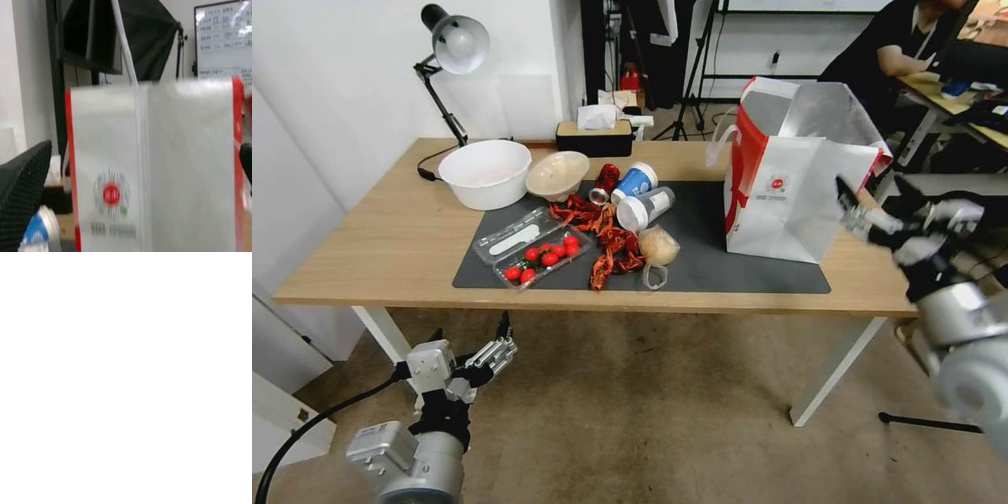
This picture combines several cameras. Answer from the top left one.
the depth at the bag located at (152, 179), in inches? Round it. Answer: about 9 in
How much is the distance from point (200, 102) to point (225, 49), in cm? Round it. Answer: about 234 cm
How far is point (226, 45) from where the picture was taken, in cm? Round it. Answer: about 229 cm
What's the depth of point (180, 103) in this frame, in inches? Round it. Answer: about 9 in
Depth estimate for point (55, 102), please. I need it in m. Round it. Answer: about 0.92 m
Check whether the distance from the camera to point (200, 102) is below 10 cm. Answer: no
